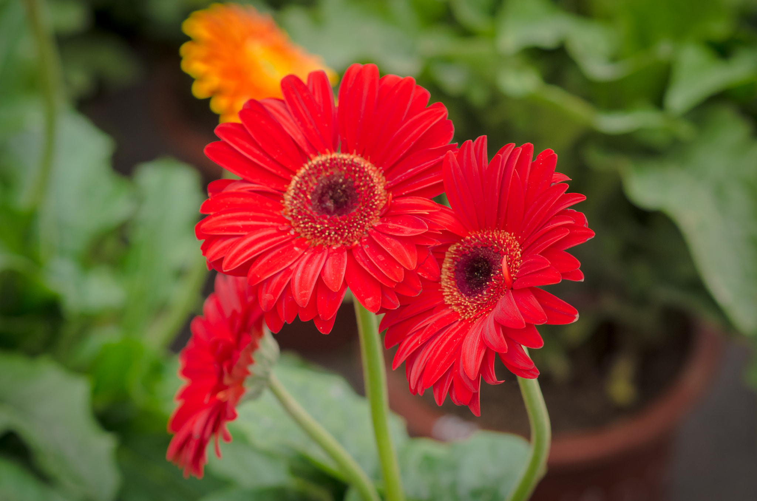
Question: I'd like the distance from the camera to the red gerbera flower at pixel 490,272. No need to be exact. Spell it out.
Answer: Thirty-one centimetres.

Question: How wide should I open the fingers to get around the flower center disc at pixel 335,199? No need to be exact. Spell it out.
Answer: Three centimetres.

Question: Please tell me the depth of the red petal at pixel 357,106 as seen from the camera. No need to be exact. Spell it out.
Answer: Thirty-two centimetres.

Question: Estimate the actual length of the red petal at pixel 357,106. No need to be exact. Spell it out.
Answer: Three centimetres.

